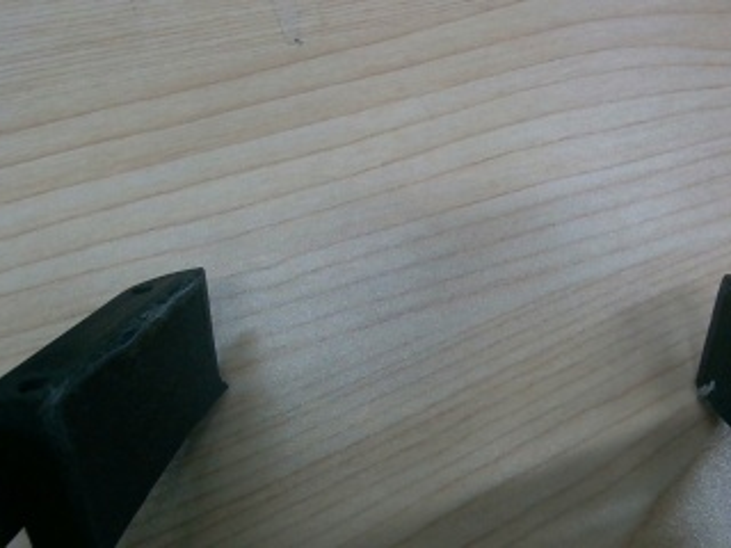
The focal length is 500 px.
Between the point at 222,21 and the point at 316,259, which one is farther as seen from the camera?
the point at 222,21

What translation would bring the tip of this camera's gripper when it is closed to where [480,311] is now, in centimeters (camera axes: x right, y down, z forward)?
(0.7, 0.1, 0.2)

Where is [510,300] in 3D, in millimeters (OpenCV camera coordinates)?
(34, 6, 114)

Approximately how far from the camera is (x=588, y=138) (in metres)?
0.130

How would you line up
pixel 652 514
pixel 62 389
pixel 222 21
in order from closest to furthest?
1. pixel 62 389
2. pixel 652 514
3. pixel 222 21

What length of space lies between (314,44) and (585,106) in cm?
8.1

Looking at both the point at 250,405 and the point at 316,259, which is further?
the point at 316,259

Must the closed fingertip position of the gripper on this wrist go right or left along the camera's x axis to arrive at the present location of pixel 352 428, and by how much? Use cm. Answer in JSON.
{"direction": "left", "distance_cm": 2.3}

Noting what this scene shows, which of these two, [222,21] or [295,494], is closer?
[295,494]

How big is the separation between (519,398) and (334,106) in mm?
91

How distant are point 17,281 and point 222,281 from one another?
49 mm

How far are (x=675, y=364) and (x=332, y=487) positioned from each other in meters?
0.079

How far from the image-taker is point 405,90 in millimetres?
140

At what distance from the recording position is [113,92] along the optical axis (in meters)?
0.144

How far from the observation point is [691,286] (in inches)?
4.45

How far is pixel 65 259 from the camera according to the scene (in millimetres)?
125

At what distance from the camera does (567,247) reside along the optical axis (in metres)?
0.118

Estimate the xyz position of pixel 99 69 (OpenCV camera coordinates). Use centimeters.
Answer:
(-7.6, -5.8, 14.8)

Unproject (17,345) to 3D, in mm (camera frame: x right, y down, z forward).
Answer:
(-77, 16, 117)

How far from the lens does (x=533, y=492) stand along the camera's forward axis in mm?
99

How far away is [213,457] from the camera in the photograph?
0.092 metres

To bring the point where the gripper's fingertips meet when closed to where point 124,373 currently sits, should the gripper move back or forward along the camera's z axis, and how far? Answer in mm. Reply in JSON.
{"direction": "back", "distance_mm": 46}

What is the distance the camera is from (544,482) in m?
0.099

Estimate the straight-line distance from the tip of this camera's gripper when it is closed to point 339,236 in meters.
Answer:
0.033

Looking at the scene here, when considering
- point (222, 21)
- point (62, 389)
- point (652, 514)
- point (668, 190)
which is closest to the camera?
point (62, 389)

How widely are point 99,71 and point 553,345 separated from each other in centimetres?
14.5

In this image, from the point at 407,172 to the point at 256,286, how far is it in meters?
0.048
